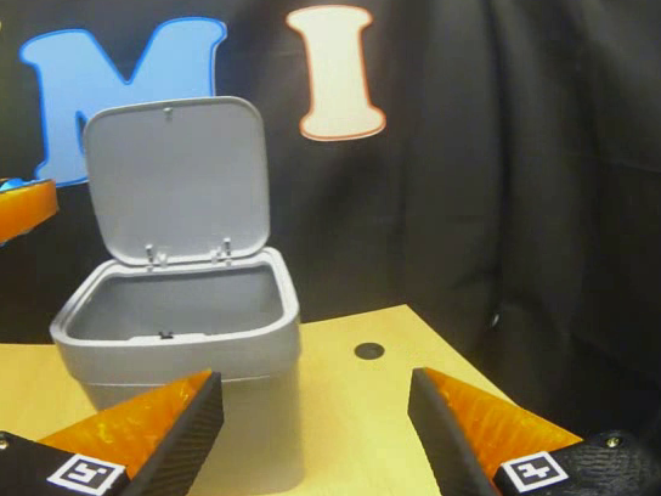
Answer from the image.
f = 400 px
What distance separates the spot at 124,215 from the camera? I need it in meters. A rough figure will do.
0.40
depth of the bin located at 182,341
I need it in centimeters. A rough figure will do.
26
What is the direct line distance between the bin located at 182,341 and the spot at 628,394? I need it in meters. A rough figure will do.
0.91
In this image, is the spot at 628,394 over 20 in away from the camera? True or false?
True
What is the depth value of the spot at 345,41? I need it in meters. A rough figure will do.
0.67
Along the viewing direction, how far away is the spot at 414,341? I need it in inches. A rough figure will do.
30
